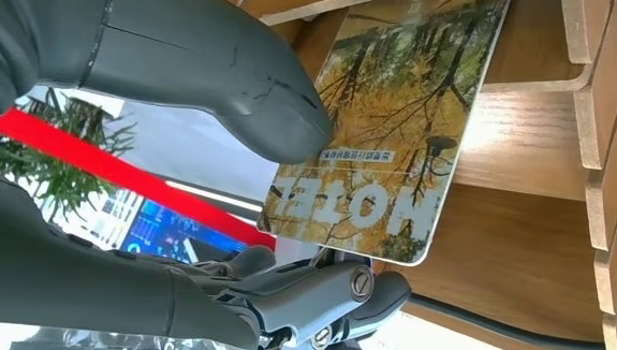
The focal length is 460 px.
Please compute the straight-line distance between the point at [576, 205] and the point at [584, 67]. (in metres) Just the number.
0.114
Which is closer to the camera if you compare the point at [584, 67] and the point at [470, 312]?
point at [584, 67]
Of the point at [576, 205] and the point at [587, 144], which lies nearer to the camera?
point at [587, 144]
